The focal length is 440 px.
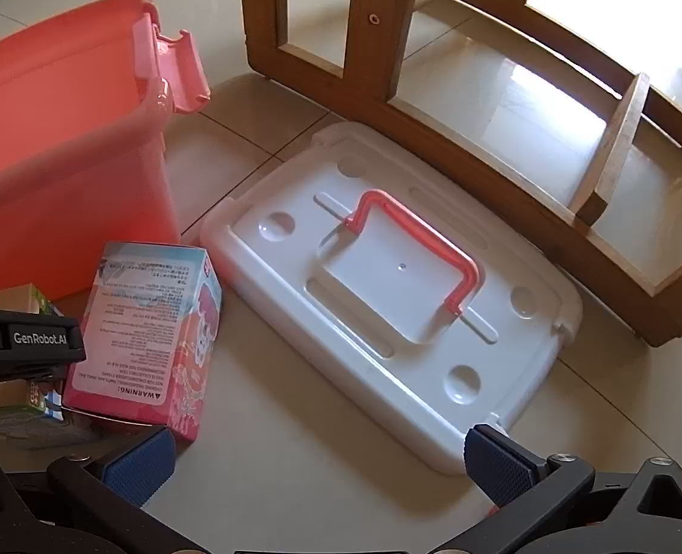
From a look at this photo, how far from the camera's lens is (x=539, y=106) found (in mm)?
479

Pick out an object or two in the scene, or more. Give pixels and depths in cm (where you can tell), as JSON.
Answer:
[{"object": "pink-and-blue box", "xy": [151, 348], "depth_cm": 23.4}, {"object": "bin", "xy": [18, 155]}]

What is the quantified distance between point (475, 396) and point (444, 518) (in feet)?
0.283

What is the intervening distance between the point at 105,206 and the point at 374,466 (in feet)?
0.786

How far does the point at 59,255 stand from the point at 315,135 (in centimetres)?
23.7

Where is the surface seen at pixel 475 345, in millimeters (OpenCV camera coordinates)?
(96, 47, 307)

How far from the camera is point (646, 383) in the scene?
12.70 inches

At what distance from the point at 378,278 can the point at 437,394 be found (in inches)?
3.69

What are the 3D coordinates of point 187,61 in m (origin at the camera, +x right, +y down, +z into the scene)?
(-0.101, -0.148, 0.267)

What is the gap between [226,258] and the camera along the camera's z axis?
32.1cm

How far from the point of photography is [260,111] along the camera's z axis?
42.5cm

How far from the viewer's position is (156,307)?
0.245 metres

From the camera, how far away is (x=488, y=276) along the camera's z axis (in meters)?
0.335

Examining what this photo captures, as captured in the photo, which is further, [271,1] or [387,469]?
[271,1]

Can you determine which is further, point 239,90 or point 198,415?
point 239,90

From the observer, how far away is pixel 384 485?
0.894 feet

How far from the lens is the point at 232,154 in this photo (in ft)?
1.293

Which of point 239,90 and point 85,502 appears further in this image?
point 239,90
